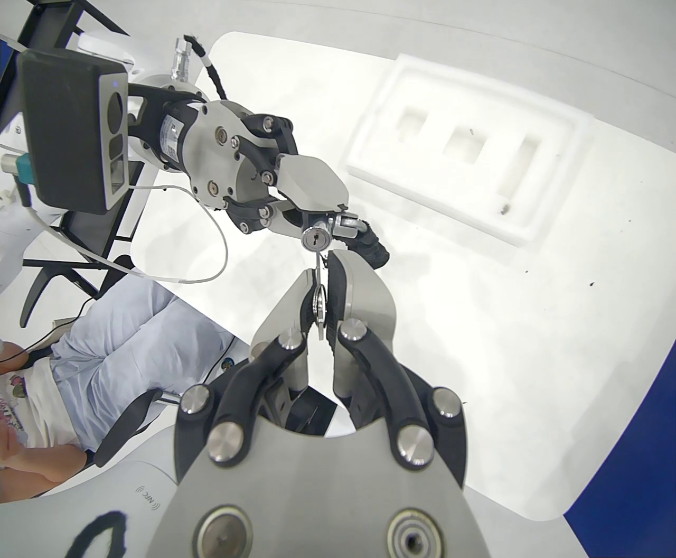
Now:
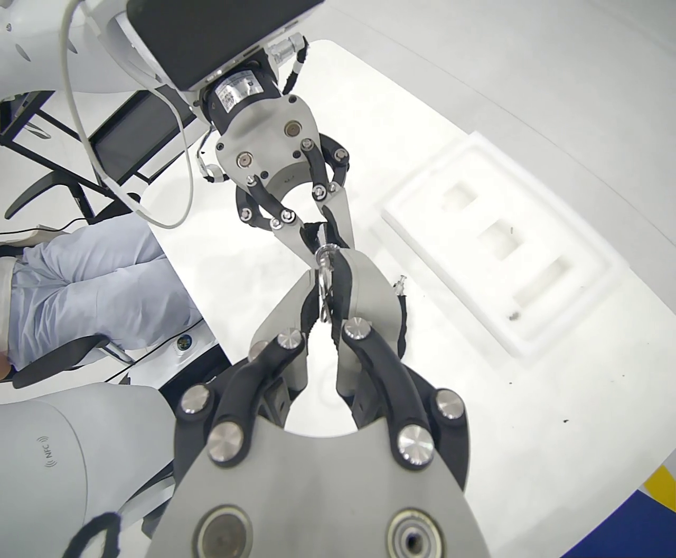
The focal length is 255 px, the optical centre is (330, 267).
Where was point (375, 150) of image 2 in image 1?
[317, 114]
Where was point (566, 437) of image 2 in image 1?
[597, 298]
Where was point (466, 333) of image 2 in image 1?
[468, 245]
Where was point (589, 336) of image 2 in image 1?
[583, 199]
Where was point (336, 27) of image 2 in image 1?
[235, 16]
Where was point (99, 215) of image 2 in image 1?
[101, 288]
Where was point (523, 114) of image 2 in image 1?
[448, 20]
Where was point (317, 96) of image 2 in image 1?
[243, 88]
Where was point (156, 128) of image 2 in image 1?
hidden
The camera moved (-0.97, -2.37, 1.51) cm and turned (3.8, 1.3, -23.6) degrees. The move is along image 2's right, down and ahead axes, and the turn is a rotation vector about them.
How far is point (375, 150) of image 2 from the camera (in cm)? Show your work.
Same point in image 1: (317, 114)
Lens distortion: small
Corrected for the turn = (317, 114) rotated by (-3.8, -1.3, 23.6) degrees = (369, 142)
Parallax in y = 142 - 150 = -8 px, too small to triangulate
Estimated depth ≈ 48.6 cm
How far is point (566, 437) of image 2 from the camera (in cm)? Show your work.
Same point in image 1: (597, 298)
Lens distortion: too large to triangulate
Estimated depth ≈ 33.4 cm
